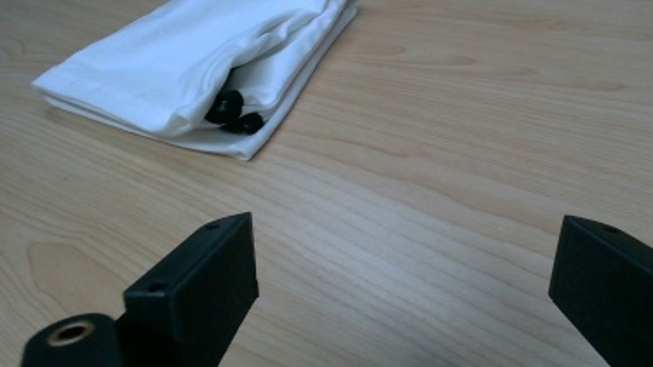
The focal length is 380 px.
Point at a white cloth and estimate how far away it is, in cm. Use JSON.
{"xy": [141, 82], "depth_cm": 24.1}
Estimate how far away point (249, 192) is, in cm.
19.2
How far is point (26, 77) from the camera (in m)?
0.31
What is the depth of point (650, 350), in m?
0.07
